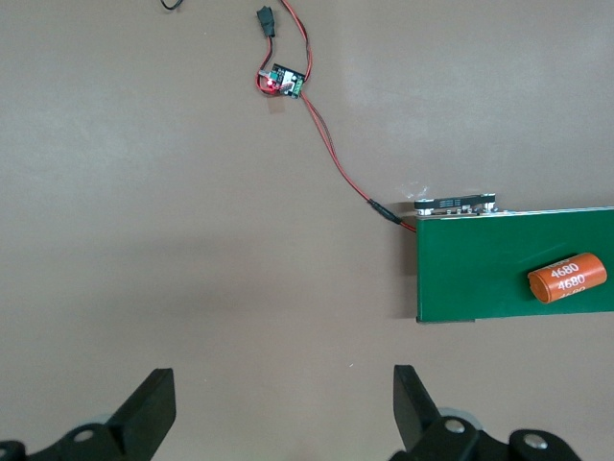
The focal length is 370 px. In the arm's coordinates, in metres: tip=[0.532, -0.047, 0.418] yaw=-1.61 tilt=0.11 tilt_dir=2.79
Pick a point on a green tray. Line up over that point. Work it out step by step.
Green tray: pixel (476, 259)
Where the gripper would land: (312, 222)
Gap right in the image ≈ 0.229 m
Gap up in the image ≈ -0.045 m
Image right, in the arm's axes = (cos(yaw), sin(yaw)) = (cos(-1.61), sin(-1.61)) = (-0.039, -0.999)
Image up, in the arm's axes = (-sin(yaw), cos(yaw)) = (0.999, -0.039)
Move = gap right × image right + gap up × image up = 0.229 × (-0.039, -0.999) + (-0.045) × (0.999, -0.039) = (-0.054, -0.227) m
Target = tip + move = (0.532, -0.047) + (-0.054, -0.227) = (0.478, -0.274) m
Length of the move = √((-0.054)² + (-0.227)²) = 0.233 m
Lined up already (within 0.02 m)? 0.233 ≥ 0.02, so no
